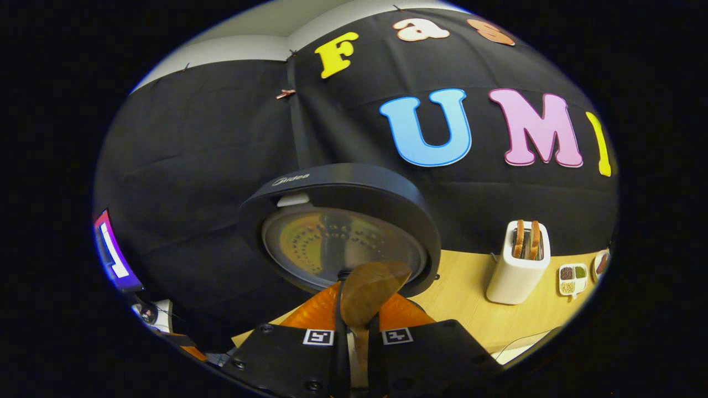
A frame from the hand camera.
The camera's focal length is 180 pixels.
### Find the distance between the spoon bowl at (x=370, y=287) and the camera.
Close to 86 mm.

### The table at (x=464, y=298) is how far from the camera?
339 mm.

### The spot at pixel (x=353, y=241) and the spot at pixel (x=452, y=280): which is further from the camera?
That would be the spot at pixel (x=452, y=280).

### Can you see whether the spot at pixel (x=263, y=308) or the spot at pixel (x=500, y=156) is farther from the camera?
The spot at pixel (x=263, y=308) is further away.

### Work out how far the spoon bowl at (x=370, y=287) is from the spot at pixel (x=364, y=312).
Approximately 18 mm.

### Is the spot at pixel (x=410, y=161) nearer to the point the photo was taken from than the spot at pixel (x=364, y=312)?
no

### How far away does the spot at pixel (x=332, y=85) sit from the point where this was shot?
That's 671 mm.

